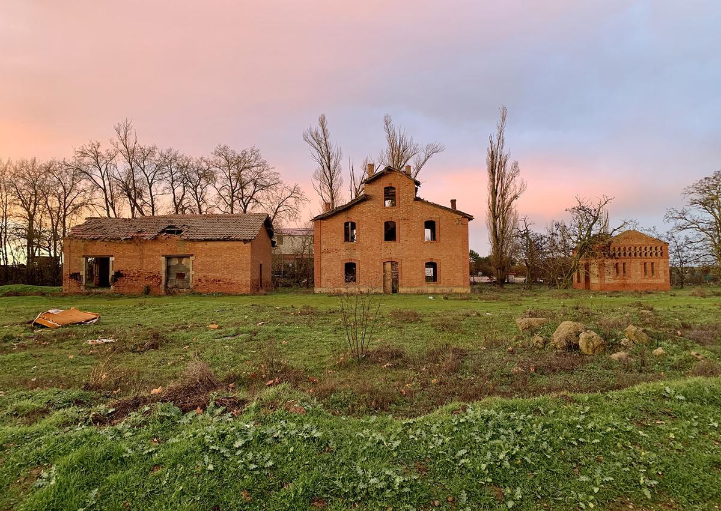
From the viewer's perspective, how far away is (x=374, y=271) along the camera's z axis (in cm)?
2755

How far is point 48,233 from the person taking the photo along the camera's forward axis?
1427 inches

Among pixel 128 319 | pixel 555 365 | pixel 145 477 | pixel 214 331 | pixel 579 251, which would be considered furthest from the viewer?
pixel 579 251

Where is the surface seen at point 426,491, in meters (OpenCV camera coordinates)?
(0.61, 2.17, 3.46)

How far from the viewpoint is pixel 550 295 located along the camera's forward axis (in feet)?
78.2

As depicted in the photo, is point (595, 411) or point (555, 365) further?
point (555, 365)

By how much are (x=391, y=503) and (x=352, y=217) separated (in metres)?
25.3

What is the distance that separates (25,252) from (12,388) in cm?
3947

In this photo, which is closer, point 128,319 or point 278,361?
point 278,361

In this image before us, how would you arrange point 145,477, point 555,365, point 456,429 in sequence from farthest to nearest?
point 555,365 → point 456,429 → point 145,477

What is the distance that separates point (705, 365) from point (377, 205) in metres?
22.4

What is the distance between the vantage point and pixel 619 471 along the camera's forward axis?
375cm

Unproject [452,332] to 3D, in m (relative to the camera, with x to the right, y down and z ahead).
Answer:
(2.67, 2.26, 10.94)

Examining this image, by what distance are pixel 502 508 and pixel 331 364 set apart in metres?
4.90

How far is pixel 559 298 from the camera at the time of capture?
71.0ft

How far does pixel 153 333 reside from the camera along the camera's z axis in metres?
10.4

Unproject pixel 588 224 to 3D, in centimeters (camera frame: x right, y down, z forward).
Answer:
(1827, -250, 3011)

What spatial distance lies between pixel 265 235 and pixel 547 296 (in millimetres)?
20765

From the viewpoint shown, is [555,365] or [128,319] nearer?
[555,365]

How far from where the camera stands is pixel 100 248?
87.1 ft

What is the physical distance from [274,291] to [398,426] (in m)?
25.9

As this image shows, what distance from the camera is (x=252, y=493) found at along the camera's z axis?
10.9 ft

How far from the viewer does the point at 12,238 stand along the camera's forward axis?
1382 inches
